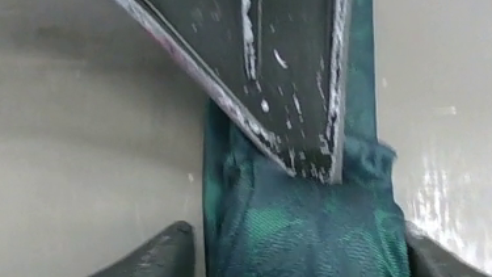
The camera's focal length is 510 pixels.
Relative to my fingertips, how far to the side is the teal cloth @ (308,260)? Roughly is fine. 4 mm right
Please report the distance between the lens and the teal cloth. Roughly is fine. 117 mm
